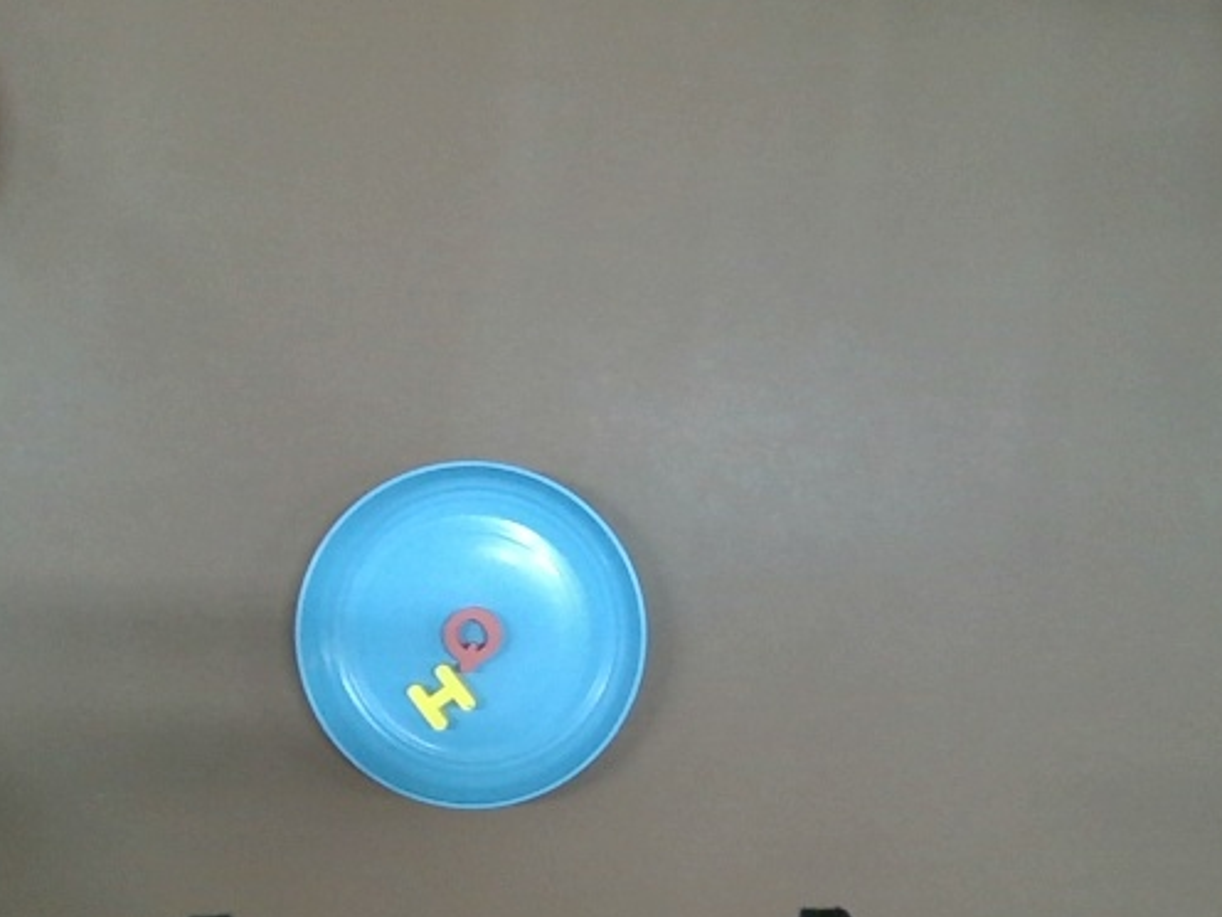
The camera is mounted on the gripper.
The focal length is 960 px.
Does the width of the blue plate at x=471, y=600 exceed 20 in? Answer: No
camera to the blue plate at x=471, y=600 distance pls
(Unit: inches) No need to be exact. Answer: 22 in from the camera.
